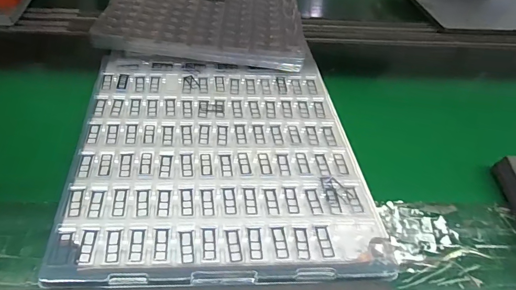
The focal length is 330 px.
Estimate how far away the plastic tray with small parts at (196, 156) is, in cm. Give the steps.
Edges: (41, 264), (395, 262)
Physical size: about 51.8 cm
Size in pixels = sqrt((395 - 41)^2 + (264 - 262)^2) = 354 px
Depth = focal length * physical size / size in pixels = 330 * 51.8 / 354 = 48.3 cm
